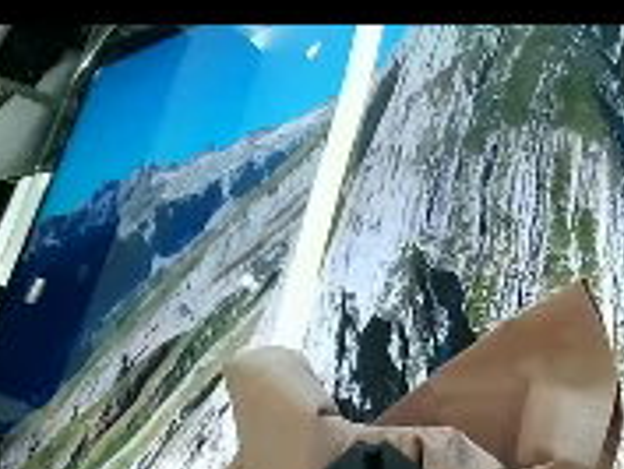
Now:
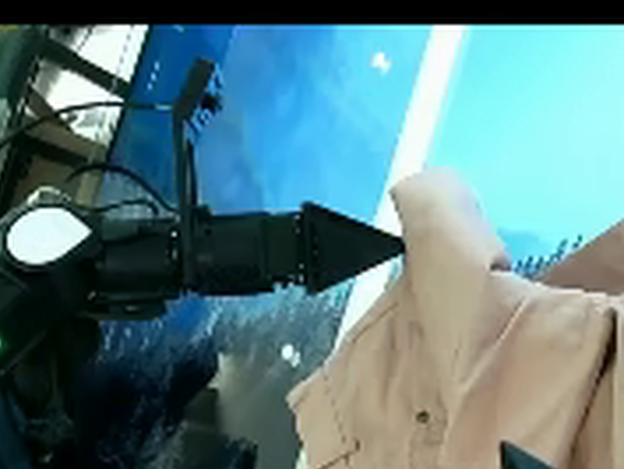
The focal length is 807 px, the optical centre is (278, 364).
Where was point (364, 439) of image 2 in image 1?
out of view
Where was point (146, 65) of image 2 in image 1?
[21, 268]
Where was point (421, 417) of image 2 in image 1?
out of view
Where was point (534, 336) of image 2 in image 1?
hidden
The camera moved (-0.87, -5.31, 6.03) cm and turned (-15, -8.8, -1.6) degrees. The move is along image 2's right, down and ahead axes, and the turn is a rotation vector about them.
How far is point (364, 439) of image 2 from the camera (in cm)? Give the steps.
Same point in image 1: out of view, so can't triangulate
Estimated depth ≈ 59.5 cm
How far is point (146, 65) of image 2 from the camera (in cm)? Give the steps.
Same point in image 1: (21, 268)
Lens distortion: small
Corrected for the turn = (21, 268) rotated by (15, 8.8, 1.6) degrees = (146, 43)
Shift in y = 43 - 65 = -22 px
Pixels from centre = 43 - 364 = -321 px
Depth = (focal length · move down - pixels from centre · move ahead) / shift = (807 · (-5.31) - (-321) · 6.03) / (-22) = (-4285.17 - (-1935.63)) / (-22) = -2349.54 / (-22) = 106.8 cm
